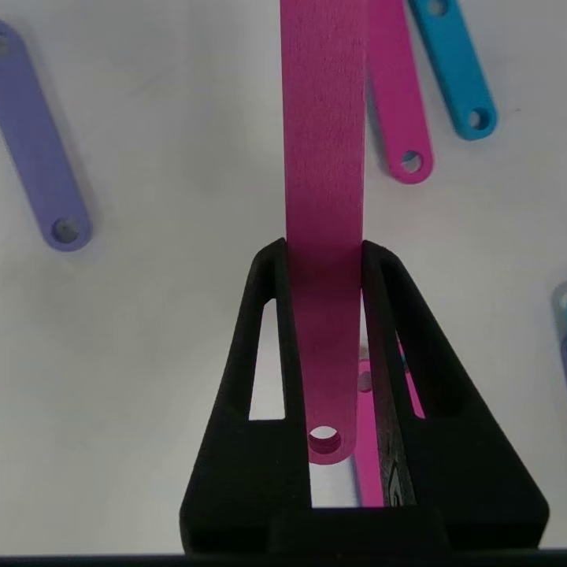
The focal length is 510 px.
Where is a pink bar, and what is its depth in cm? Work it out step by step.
Pixel: (321, 158)
Opposite edges: (287, 231), (361, 231)
Size in the image = 361 - 287 = 74 px
Actual size ≈ 1.7 cm
Depth = focal length * actual size / size in the image = 510 * 1.7 / 74 = 11.7 cm
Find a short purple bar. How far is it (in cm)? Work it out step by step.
Pixel: (27, 133)
Opposite edges: (7, 144), (55, 125)
Size in the image = sqrt((55 - 7)^2 + (144 - 125)^2) = 52 px
Actual size ≈ 1.9 cm
Depth = focal length * actual size / size in the image = 510 * 1.9 / 52 = 18.6 cm
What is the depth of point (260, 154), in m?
0.212
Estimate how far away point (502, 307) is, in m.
0.238
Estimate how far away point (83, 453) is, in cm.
21.1
